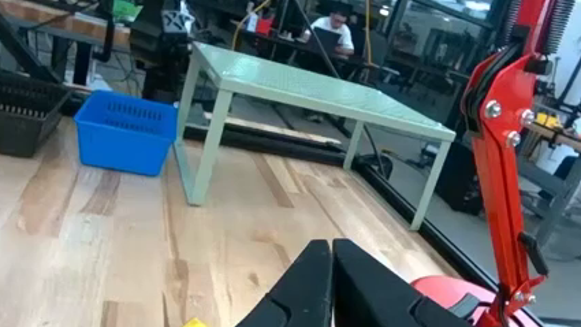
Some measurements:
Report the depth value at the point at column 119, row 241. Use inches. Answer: 15.9 inches
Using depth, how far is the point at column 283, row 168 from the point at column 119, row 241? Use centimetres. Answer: 35.1 centimetres
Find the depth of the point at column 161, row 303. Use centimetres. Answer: 34.4 centimetres
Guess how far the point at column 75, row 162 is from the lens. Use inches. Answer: 20.9 inches
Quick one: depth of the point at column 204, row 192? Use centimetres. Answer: 50.8 centimetres
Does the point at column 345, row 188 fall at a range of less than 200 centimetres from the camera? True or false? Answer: true
